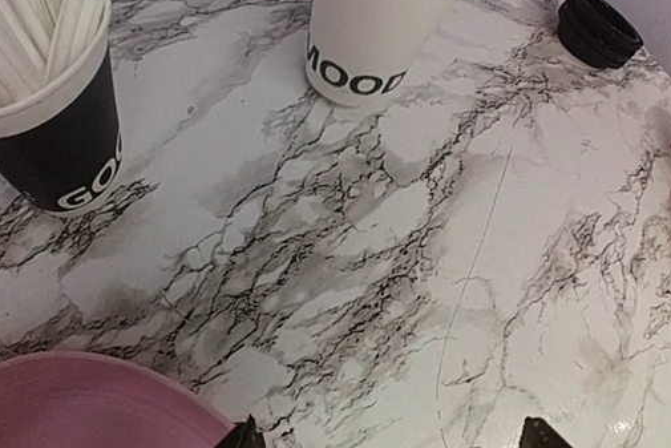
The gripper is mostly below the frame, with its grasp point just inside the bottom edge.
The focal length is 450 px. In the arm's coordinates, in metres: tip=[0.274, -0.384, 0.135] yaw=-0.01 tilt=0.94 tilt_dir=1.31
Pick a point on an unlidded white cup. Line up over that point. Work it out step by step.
Unlidded white cup: pixel (376, 11)
Spot straight below the gripper: (310, 433)
Error right in the picture ≈ 0.007 m
Error up in the picture ≈ 0.190 m
Picture right, in the arm's axes = (cos(yaw), sin(yaw)) = (cos(-0.01), sin(-0.01)) = (1.000, -0.010)
Picture up, in the arm's axes = (-sin(yaw), cos(yaw)) = (0.010, 1.000)
Move = error right × picture right + error up × picture up = 0.007 × (1.000, -0.010) + 0.190 × (0.010, 1.000) = (0.009, 0.190) m
Target = tip + move = (0.274, -0.384) + (0.009, 0.190) = (0.283, -0.194) m
Distance to move = √(0.009² + 0.190²) = 0.190 m
Lined up already (within 0.02 m)? 0.190 ≥ 0.02, so no
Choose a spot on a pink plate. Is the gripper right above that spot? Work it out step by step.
Pink plate: pixel (67, 436)
Spot straight below the gripper: (310, 433)
Error right in the picture ≈ -0.119 m
Error up in the picture ≈ -0.016 m
Picture right, in the arm's axes = (cos(yaw), sin(yaw)) = (cos(-0.01), sin(-0.01)) = (1.000, -0.010)
Picture up, in the arm's axes = (-sin(yaw), cos(yaw)) = (0.010, 1.000)
Move = error right × picture right + error up × picture up = -0.119 × (1.000, -0.010) + (-0.016) × (0.010, 1.000) = (-0.119, -0.015) m
Target = tip + move = (0.274, -0.384) + (-0.119, -0.015) = (0.155, -0.399) m
Distance to move = √((-0.119)² + (-0.015)²) = 0.120 m
Lined up (within 0.02 m)? 0.120 ≥ 0.02, so no
